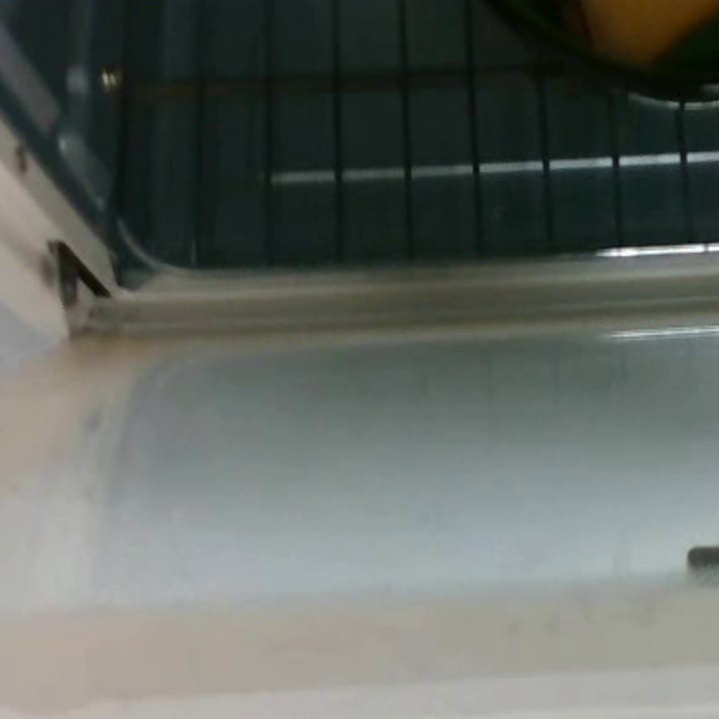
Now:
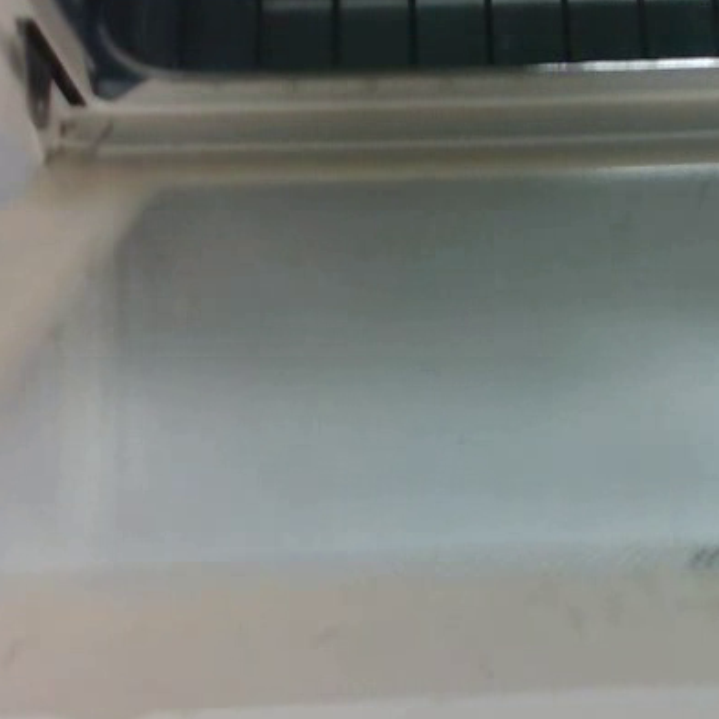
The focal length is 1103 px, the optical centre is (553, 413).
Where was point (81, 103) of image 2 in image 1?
[106, 294]
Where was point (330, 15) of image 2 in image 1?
[333, 193]
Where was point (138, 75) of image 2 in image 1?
[158, 269]
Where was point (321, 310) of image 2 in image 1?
[324, 474]
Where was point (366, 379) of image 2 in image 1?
[365, 540]
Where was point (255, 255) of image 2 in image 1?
[264, 421]
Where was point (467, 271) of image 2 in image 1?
[458, 436]
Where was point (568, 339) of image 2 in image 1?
[550, 500]
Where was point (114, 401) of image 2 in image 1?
[135, 563]
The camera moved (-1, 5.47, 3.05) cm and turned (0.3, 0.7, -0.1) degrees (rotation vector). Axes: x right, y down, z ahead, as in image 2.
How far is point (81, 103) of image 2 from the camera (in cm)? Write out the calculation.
Match in image 1: (106, 294)
Lens distortion: small
Corrected for the turn = (106, 294) rotated by (-0.3, -0.7, 0.1) degrees = (91, 298)
Parallax in y = 298 - 103 = 195 px
Pixels from centre = 298 - 413 = -115 px
Depth = (focal length * move down - pixels from centre * move ahead) / parallax = (1103 * 5.47 - (-115) * 3.05) / 195 = (6033.41 - (-350.75)) / 195 = 6384.16 / 195 = 32.7 cm
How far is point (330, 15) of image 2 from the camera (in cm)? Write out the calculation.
Match in image 1: (333, 193)
Lens distortion: small
Corrected for the turn = (333, 193) rotated by (-0.3, -0.7, 0.1) degrees = (320, 198)
Parallax in y = 198 - 15 = 183 px
Pixels from centre = 198 - 413 = -215 px
Depth = (focal length * move down - pixels from centre * move ahead) / parallax = (1103 * 5.47 - (-215) * 3.05) / 183 = (6033.41 - (-655.75)) / 183 = 6689.16 / 183 = 36.6 cm
